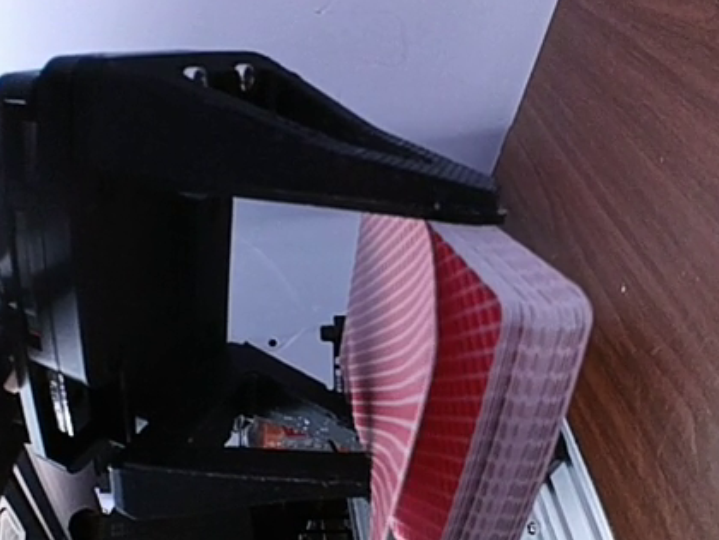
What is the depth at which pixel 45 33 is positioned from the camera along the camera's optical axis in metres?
0.431

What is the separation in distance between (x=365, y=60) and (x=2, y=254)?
43.3 cm

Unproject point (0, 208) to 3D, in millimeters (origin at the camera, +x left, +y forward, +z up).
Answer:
(76, 107, 14)

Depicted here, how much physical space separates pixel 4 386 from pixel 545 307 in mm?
88

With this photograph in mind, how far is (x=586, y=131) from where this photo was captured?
0.377 meters

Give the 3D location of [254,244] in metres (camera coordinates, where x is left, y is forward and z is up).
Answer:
(0.115, 0.628, 0.028)

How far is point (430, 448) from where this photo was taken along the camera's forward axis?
0.095m

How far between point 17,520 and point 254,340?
4.649m

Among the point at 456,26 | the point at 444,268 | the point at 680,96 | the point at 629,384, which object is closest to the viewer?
the point at 444,268

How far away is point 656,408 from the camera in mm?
295

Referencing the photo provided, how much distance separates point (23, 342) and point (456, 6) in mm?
454

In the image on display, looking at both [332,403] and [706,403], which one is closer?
[332,403]

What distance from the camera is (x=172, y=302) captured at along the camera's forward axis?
146mm

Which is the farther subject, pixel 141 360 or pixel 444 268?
pixel 141 360

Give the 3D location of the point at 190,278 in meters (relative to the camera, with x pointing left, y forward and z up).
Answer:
(0.045, 0.151, -0.002)

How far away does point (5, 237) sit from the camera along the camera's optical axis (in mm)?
109

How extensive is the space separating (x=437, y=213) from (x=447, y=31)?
0.433m

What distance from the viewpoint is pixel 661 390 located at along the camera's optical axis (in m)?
0.293

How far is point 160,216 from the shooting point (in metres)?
0.129

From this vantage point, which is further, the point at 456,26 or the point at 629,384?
the point at 456,26

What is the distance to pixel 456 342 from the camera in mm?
89

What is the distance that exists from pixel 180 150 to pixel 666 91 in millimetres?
303

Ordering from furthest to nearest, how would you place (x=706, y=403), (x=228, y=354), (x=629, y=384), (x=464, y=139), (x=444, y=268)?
(x=464, y=139) > (x=629, y=384) > (x=706, y=403) > (x=228, y=354) > (x=444, y=268)
